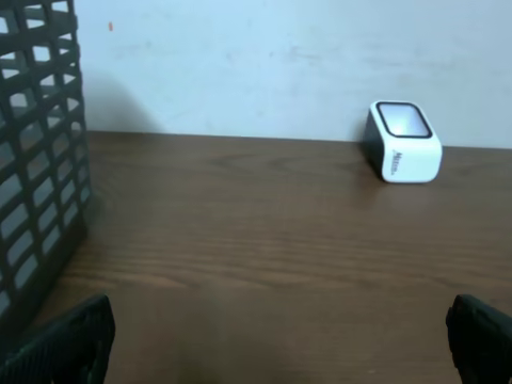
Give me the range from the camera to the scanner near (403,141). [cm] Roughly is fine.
Approximately 49 centimetres.

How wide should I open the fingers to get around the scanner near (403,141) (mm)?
roughly 130 millimetres

